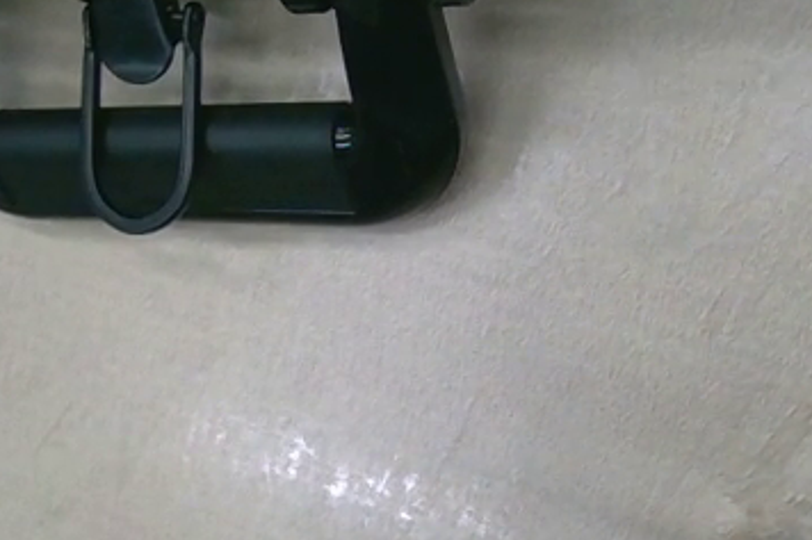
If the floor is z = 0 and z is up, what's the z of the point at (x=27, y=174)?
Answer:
2.1 cm
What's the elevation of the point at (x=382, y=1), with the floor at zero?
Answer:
4.1 cm
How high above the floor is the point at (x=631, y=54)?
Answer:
0.0 cm
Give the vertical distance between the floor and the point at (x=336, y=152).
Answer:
2.3 cm
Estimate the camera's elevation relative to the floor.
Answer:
20.1 cm
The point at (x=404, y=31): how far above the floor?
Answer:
3.7 cm
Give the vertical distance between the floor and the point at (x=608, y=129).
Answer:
0.0 cm
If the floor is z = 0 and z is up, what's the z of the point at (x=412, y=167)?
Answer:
1.9 cm
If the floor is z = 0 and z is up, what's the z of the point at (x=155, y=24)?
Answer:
3.0 cm
